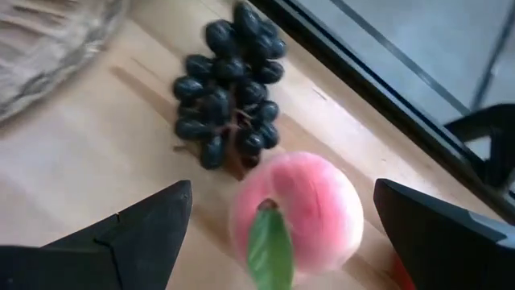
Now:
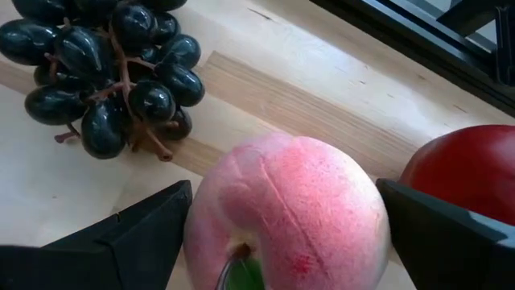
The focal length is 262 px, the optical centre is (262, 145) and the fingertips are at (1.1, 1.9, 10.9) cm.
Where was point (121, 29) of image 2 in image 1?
[241, 94]
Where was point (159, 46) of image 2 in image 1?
[254, 105]
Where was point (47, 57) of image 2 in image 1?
[197, 101]
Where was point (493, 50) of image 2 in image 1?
[486, 160]
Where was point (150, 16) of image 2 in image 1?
[260, 89]
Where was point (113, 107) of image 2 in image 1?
[223, 139]
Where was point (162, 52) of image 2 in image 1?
[256, 110]
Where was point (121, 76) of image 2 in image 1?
[231, 120]
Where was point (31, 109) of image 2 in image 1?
[177, 130]
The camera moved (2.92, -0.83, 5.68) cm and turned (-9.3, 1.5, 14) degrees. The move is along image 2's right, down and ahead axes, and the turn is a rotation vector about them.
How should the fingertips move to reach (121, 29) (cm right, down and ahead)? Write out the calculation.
Match in image 1: (241, 94)
Lens distortion: small
Without the rotation = (241, 94) rotated by (9.3, -1.5, -14) degrees = (215, 56)
Parallax in x = 215 − 121 = 94 px
Pixels from centre = 215 − 262 = -47 px
Depth = (focal length × move right − pixels from centre × move ahead) / parallax = (262 × 2.92 − (-47) × 5.68) / 94 = (765.04 − (-266.96)) / 94 = 1032 / 94 = 11.0 cm
Right of the camera = (x − centre x) × depth / focal length = (121 − 262) × 11.0 / 262 = -5.9 cm
Down from the camera = (y − centre y) × depth / focal length = (29 − 145) × 11.0 / 262 = -4.9 cm
From the fingertips = (right, down, depth) − fingertips = (-5.9, -4.9, 11.0) − (1.1, 1.9, 10.9) = (-7.0, -6.8, 0.1) cm
Between the fingers? no
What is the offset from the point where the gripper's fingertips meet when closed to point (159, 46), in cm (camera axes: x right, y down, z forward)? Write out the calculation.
Match in image 1: (254, 105)
Lens distortion: small
Without the rotation = (254, 105) rotated by (9.3, -1.5, -14) degrees = (232, 64)
Parallax in x = 232 − 159 = 73 px
Pixels from centre = 232 − 262 = -30 px
Depth = (focal length × move right − pixels from centre × move ahead) / parallax = (262 × 2.92 − (-30) × 5.68) / 73 = (765.04 − (-170.4)) / 73 = 935.44 / 73 = 12.8 cm
Right of the camera = (x − centre x) × depth / focal length = (159 − 262) × 12.8 / 262 = -5.0 cm
Down from the camera = (y − centre y) × depth / focal length = (46 − 145) × 12.8 / 262 = -4.8 cm
From the fingertips = (right, down, depth) − fingertips = (-5.0, -4.8, 12.8) − (1.1, 1.9, 10.9) = (-6.1, -6.7, 1.9) cm
Between the fingers? no
